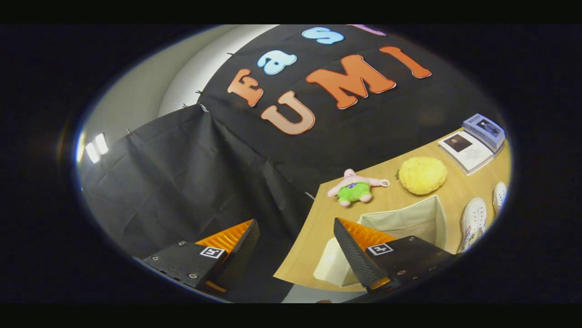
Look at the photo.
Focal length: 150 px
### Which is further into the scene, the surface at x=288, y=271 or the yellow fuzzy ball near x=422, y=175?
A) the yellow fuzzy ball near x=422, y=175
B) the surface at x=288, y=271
B

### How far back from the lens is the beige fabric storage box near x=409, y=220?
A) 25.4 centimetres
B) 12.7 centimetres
A

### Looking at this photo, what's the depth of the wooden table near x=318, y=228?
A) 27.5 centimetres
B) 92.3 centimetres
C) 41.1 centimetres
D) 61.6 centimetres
D

